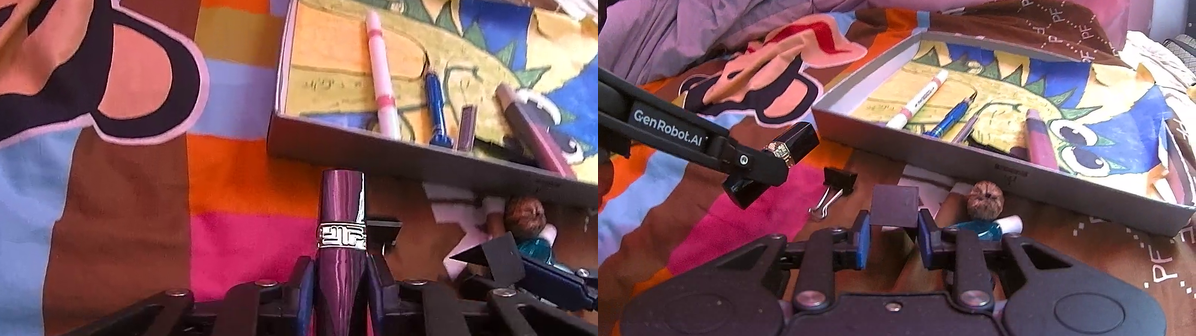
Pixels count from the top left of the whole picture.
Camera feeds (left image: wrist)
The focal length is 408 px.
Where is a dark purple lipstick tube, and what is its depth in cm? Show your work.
Location: (341, 243)
Edges: (316, 262), (366, 262)
Size in the image = 366 - 316 = 50 px
Physical size ≈ 1.8 cm
Depth = focal length * physical size / size in the image = 408 * 1.8 / 50 = 14.7 cm
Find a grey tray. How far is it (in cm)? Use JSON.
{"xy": [445, 159], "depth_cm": 23.6}
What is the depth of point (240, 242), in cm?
19.9
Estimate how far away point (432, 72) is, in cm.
31.7
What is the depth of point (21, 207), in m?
0.155
